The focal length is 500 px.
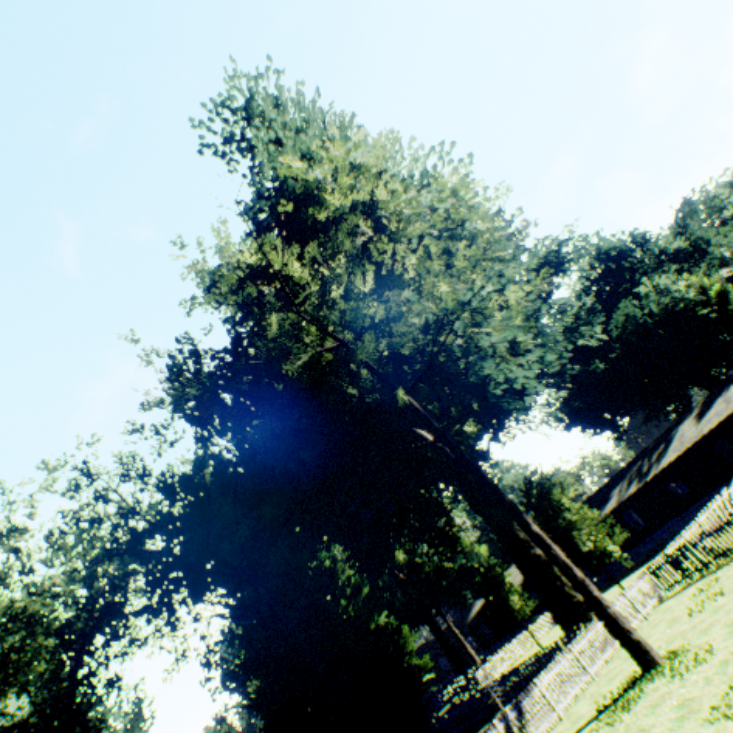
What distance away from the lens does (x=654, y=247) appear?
206ft

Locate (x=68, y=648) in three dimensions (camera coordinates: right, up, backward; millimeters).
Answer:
(-19493, -18335, -31030)

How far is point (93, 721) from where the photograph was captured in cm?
3846

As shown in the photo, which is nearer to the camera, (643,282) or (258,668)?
(258,668)

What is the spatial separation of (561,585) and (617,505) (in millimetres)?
20492

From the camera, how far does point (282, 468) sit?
23.8 metres

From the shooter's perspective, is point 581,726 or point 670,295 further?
point 670,295

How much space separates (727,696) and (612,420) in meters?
57.4

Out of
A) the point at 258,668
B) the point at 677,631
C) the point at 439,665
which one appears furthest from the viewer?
the point at 439,665

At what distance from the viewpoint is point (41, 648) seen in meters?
26.6

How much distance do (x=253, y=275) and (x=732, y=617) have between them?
23.2 m

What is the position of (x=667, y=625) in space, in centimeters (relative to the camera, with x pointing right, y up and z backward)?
(1077, -936, -1932)

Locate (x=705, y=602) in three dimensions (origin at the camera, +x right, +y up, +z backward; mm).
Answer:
(11611, -8119, -18544)

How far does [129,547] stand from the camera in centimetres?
2072

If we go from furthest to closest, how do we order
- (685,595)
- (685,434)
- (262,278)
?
(685,434) > (262,278) > (685,595)

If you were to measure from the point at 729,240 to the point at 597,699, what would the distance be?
57595 millimetres

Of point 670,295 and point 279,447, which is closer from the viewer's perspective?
point 279,447

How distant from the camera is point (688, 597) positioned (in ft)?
68.0

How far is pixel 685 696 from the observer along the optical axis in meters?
12.2

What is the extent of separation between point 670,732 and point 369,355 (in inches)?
476

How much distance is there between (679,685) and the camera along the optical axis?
514 inches

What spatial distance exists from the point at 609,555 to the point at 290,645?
19.6 m

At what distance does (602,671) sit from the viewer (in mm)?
19737
